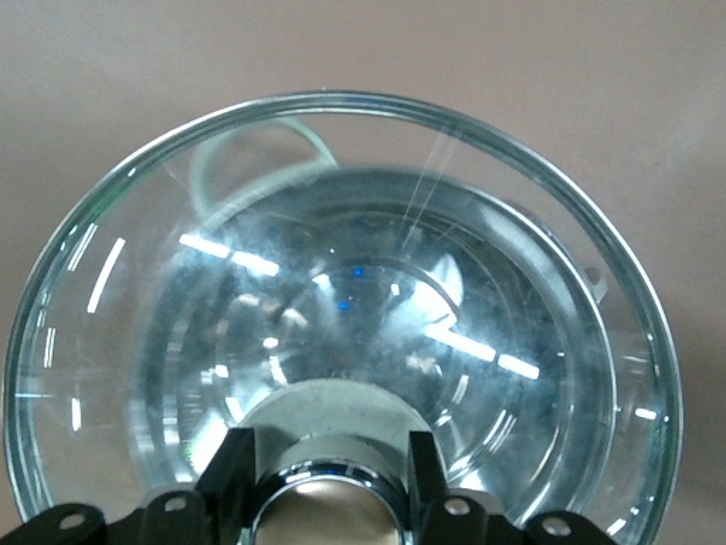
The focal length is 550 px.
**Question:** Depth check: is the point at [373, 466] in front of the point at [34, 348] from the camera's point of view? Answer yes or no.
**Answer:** yes

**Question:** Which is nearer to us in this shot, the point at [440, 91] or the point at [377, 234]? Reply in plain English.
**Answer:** I'd say the point at [377, 234].

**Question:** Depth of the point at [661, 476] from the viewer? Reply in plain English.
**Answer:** It's roughly 20.7 centimeters from the lens.

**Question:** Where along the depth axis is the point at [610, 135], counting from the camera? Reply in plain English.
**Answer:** It's about 37.9 centimeters away.

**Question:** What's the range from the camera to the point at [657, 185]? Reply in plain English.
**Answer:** Approximately 38.2 centimeters.

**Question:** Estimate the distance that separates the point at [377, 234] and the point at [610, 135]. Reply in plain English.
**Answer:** I'd say 22.4 centimeters.

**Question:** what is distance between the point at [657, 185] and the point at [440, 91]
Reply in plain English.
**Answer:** Straight line: 16.6 centimeters.

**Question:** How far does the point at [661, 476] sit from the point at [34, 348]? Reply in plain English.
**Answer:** Straight line: 24.0 centimeters.

